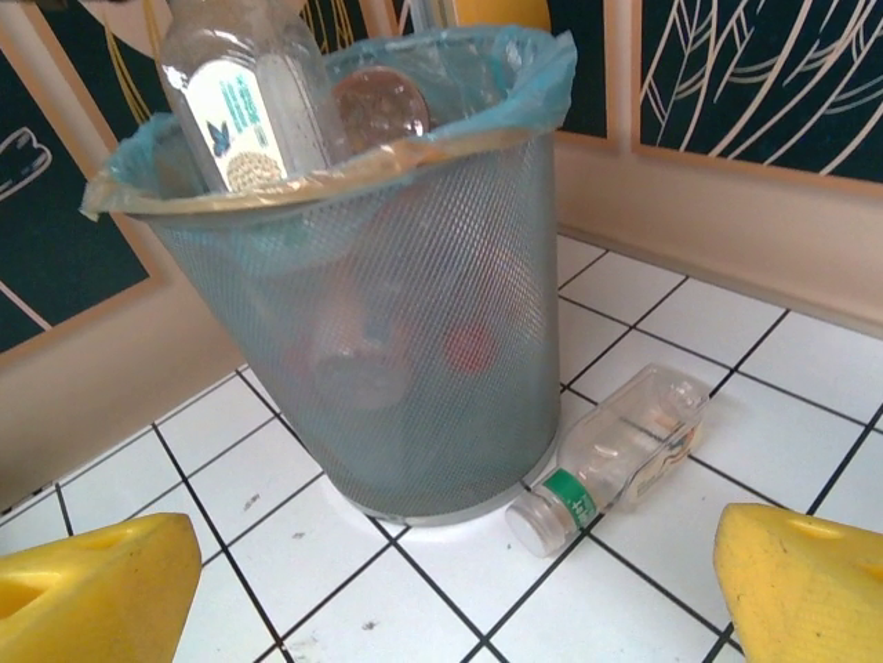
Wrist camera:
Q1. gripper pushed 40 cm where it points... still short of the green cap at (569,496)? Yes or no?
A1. no

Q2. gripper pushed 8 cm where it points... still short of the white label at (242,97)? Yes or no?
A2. yes

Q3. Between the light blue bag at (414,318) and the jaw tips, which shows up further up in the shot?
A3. the light blue bag at (414,318)

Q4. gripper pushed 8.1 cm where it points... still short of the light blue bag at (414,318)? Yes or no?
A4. yes

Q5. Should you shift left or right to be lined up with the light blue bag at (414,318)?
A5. left

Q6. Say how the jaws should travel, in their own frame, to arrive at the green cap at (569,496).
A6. right: 8.0 cm, down: 17.8 cm, forward: 20.2 cm

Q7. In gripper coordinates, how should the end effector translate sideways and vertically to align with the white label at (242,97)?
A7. left: 8.1 cm, up: 6.2 cm

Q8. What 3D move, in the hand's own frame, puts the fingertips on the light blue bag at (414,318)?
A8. left: 1.6 cm, down: 4.2 cm, forward: 18.3 cm

